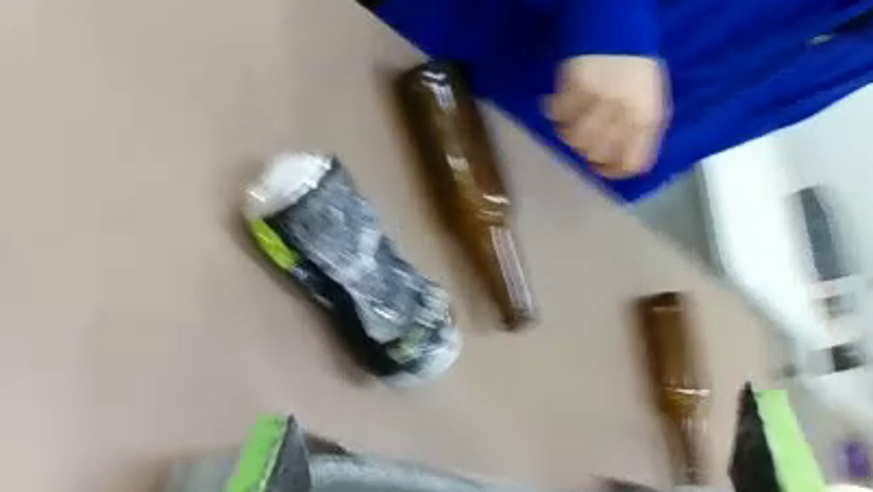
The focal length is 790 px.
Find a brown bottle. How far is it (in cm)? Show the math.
Pixel: (445, 120)
Edges: (425, 66), (520, 325)
Span in pixels = sqrt((520 - 425)**2 + (325 - 66)**2) = 276 px
Physical span ~ 18.9 cm
Depth = focal length * physical span / span in pixels = 790 * 18.9 / 276 = 54.1 cm
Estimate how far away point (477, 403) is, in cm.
51.4
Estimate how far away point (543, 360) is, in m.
0.593
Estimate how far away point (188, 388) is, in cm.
35.5
